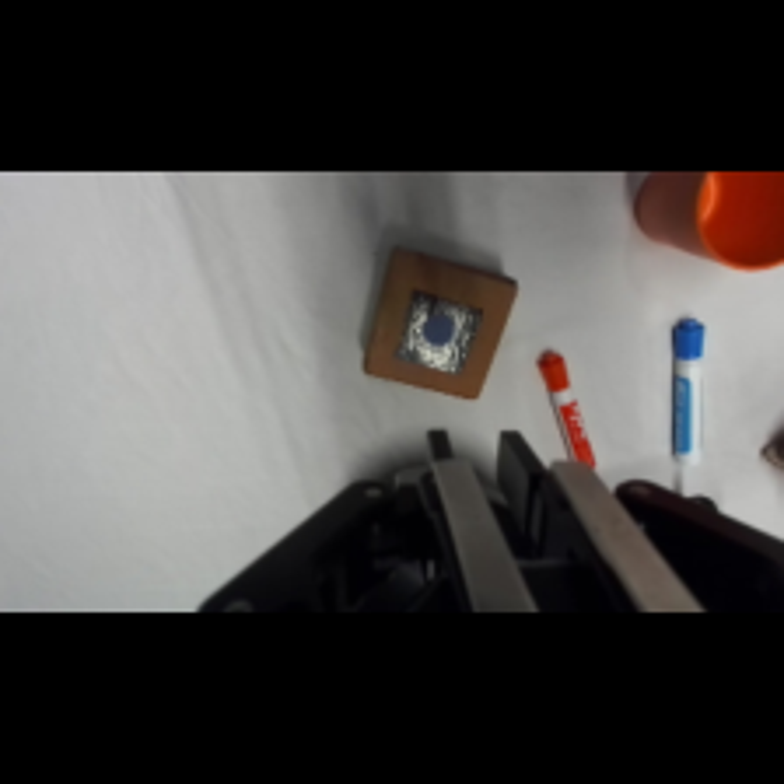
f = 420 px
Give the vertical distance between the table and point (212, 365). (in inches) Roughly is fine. Its height is 0 in.
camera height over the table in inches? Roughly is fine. The camera is at 13 in.
